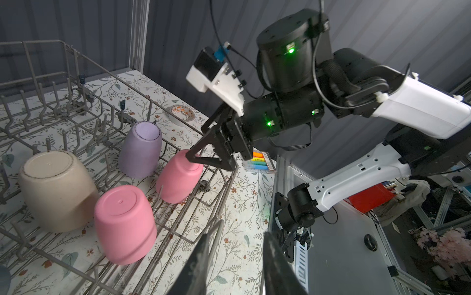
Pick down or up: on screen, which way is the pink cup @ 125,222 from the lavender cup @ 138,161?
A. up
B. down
B
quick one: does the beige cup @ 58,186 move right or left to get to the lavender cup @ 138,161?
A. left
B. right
B
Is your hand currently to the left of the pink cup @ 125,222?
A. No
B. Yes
A
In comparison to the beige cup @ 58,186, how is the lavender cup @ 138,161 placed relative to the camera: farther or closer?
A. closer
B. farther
B
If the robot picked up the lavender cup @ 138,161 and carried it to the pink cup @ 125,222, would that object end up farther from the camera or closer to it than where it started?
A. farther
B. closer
B
